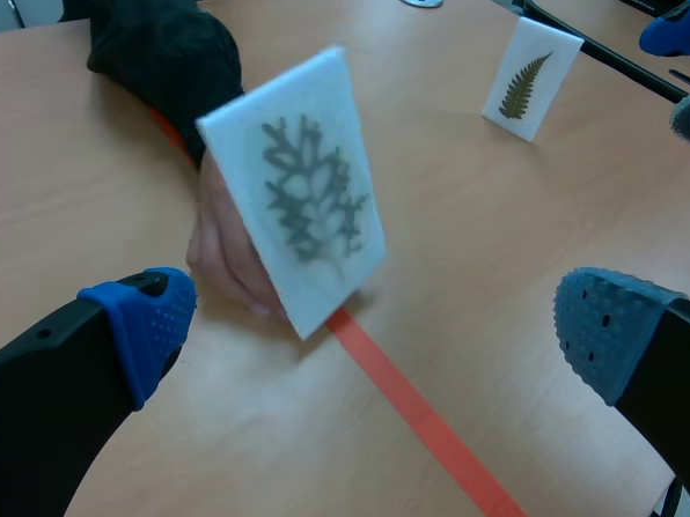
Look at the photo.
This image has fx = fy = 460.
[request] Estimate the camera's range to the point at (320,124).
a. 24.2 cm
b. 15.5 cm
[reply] a
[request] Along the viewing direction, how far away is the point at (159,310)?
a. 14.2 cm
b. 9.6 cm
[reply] b
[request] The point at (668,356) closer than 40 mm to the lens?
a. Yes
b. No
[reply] b
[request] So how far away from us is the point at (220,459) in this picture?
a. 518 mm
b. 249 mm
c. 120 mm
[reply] b
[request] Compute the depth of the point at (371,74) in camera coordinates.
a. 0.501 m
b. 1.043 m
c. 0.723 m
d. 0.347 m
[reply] a
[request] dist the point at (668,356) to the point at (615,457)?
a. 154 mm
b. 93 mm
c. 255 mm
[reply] c
